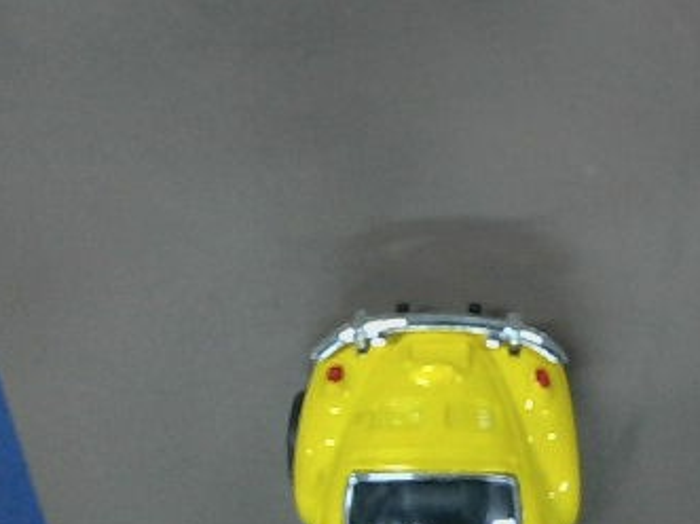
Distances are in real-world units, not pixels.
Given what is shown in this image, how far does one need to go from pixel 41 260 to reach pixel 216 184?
0.112 ft

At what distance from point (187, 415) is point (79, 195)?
44 mm

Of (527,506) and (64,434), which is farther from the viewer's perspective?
(64,434)

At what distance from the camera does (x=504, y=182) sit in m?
0.162

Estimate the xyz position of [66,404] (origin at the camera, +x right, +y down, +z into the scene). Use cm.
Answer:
(-5.0, 2.5, 18.6)

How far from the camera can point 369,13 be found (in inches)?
6.14

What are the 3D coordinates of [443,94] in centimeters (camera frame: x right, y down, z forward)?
(1.5, -2.7, 15.8)

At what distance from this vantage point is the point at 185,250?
173 millimetres

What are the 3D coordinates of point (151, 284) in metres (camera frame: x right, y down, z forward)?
(-0.034, 0.004, 0.176)

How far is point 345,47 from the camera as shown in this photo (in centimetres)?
15.8

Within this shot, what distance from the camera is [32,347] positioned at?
18.3cm

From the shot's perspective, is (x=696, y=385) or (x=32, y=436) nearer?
(x=696, y=385)

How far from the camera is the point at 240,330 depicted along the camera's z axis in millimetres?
177

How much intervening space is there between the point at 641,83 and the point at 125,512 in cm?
12.2

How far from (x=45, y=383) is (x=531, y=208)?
9.2cm

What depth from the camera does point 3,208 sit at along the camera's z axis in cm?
17.5

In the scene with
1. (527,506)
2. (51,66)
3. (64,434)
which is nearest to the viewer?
(527,506)

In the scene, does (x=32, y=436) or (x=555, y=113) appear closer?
(x=555, y=113)

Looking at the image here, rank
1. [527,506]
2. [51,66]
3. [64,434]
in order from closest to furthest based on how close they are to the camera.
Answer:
[527,506] < [51,66] < [64,434]

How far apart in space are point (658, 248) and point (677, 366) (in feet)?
0.073

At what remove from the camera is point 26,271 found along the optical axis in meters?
0.179

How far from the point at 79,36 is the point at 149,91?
1.4cm

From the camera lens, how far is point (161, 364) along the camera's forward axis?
18.1 cm
